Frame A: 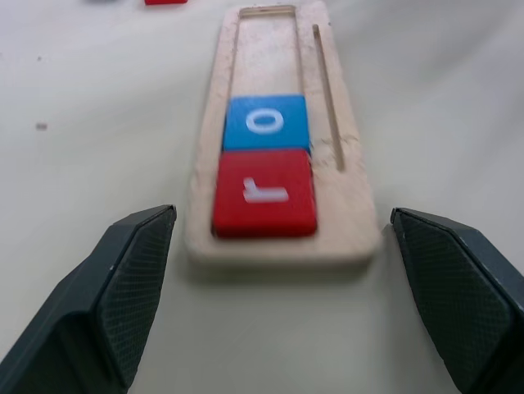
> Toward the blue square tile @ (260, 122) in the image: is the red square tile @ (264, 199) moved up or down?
up
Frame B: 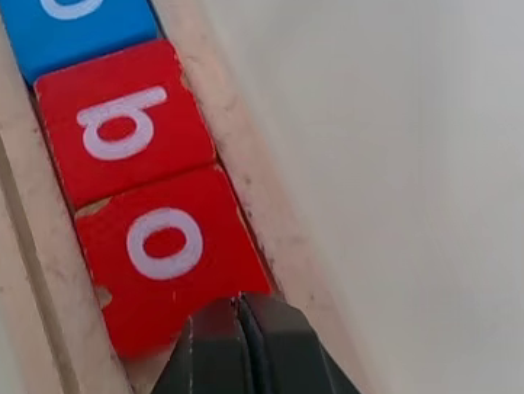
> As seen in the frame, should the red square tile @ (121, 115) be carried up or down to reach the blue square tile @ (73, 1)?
up
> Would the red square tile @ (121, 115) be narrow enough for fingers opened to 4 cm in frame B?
Yes
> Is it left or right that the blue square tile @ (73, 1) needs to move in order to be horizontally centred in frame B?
right
